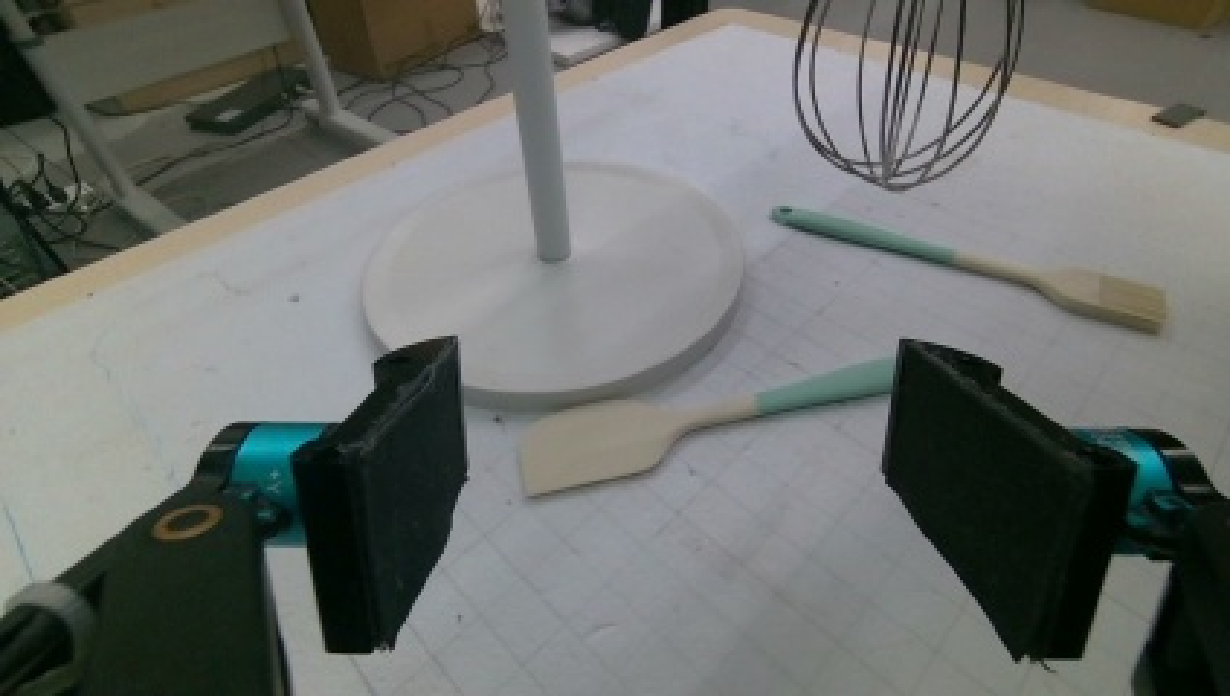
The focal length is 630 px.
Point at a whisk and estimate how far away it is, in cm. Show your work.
Pixel: (915, 129)
Opposite edges: (796, 95), (1002, 95)
Size in the image = 1002 - 796 = 206 px
Real size ≈ 16.6 cm
Depth = focal length * real size / size in the image = 630 * 16.6 / 206 = 50.8 cm
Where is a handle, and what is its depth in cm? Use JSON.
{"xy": [807, 221], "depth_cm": 37.4}
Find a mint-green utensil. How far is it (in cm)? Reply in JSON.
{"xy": [604, 442], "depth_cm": 26.7}
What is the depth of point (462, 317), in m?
0.316
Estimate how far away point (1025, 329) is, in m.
0.310
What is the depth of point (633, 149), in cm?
45.6
